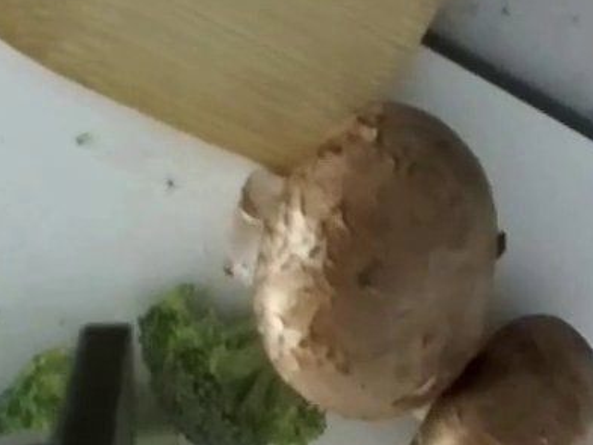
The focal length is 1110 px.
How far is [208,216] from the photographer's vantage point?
231mm

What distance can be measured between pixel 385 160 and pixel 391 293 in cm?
2.3

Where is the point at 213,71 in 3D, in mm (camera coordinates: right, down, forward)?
(-16, -29, 210)

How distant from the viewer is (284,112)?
0.216 m

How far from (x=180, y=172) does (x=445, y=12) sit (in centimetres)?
6.3

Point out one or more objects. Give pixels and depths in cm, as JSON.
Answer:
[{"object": "larger mushroom", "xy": [374, 270], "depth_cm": 18.8}, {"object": "smaller mushroom", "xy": [506, 436], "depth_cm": 21.6}]

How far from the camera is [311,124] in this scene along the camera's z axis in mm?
218

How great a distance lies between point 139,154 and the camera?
0.729 feet

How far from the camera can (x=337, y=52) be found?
212mm

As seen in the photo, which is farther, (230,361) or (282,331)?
(230,361)

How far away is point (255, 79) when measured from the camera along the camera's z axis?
212 millimetres

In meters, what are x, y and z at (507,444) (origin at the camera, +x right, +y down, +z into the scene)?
(0.040, 0.043, 0.216)

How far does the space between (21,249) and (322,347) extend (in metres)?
0.074

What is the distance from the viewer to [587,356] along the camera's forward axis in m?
0.230

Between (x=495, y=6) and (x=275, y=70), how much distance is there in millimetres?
50

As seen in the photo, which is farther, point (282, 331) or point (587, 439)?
point (587, 439)

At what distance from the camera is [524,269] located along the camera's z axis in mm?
250
